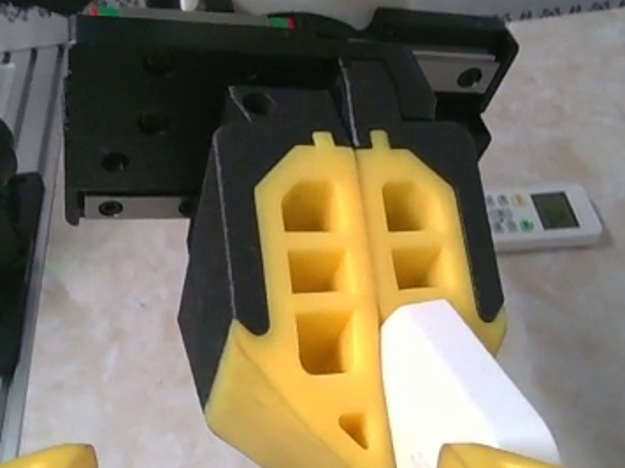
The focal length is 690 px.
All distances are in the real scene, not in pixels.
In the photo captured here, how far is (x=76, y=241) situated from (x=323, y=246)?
462 millimetres

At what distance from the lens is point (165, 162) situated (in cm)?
15.1

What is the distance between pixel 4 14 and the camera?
0.696 meters

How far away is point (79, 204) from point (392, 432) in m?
0.093

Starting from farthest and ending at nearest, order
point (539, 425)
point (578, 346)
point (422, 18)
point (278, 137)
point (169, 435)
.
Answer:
1. point (578, 346)
2. point (169, 435)
3. point (422, 18)
4. point (278, 137)
5. point (539, 425)

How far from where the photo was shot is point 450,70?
0.532 feet

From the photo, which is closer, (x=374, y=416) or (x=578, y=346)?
(x=374, y=416)

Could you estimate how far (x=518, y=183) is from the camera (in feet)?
1.878

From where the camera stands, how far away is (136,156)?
0.148m

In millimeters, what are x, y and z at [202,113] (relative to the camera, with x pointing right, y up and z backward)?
(-23, 25, -141)

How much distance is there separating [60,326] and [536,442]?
1.451 ft

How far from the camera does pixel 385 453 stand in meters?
0.112

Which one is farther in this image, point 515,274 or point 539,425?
point 515,274

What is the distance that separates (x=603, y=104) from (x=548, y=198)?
16.0 cm

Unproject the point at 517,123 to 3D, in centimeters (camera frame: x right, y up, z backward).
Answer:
(18.0, 9.8, -62.1)

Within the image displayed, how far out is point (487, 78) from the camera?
16.7 cm

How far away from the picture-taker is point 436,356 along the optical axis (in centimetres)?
10.7
